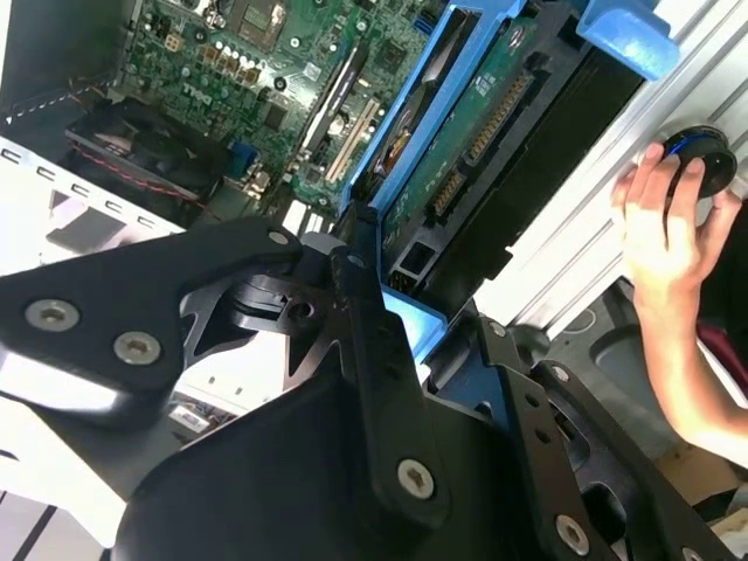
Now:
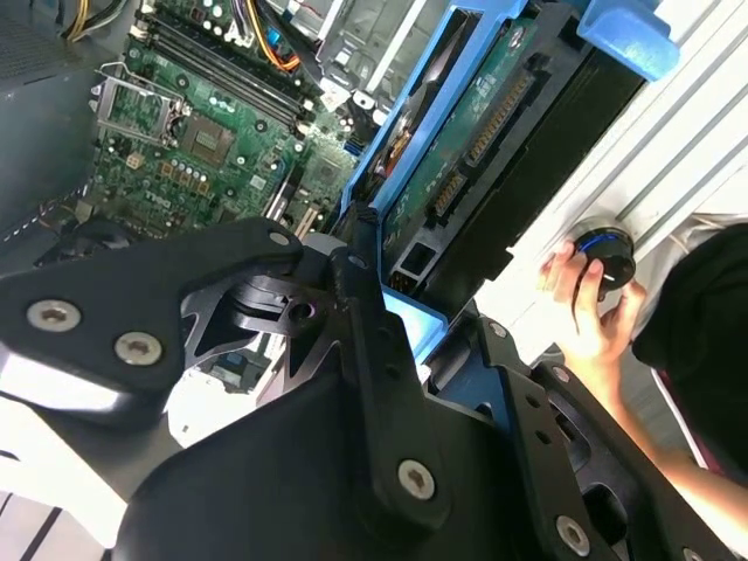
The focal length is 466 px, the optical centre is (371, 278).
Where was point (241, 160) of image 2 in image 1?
[295, 43]
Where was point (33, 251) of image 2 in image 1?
[61, 127]
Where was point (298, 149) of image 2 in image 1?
[361, 27]
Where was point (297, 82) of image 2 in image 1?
out of view
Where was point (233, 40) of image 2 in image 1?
out of view
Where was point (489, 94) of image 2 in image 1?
moved
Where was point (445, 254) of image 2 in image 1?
moved
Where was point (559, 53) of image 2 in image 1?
moved
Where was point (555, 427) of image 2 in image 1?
on the gripper
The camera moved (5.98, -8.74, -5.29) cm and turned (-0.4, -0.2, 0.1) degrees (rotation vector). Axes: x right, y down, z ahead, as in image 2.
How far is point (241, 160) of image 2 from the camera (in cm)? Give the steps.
Same point in image 1: (295, 43)
Lens distortion: small
Without the rotation = (295, 43) rotated by (0.4, 0.2, -0.1) degrees = (296, 39)
Shift in y = 39 − 160 = -121 px
Pixels from centre = 39 − 278 = -239 px
Depth = (focal length × move down − pixels from centre × move ahead) / shift = (466 × (-8.74) − (-239) × (-5.29)) / (-121) = (-4072.84 − 1264.31) / (-121) = -5337.15 / (-121) = 44.1 cm
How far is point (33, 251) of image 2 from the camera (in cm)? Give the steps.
Same point in image 1: (61, 127)
Lens distortion: small
Without the rotation = (61, 127) rotated by (0.4, 0.2, -0.1) degrees = (62, 124)
Shift in y = 124 − 251 = -127 px
Pixels from centre = 124 − 278 = -154 px
Depth = (focal length × move down − pixels from centre × move ahead) / shift = (466 × (-8.74) − (-154) × (-5.29)) / (-127) = (-4072.84 − 814.66) / (-127) = -4887.5 / (-127) = 38.5 cm
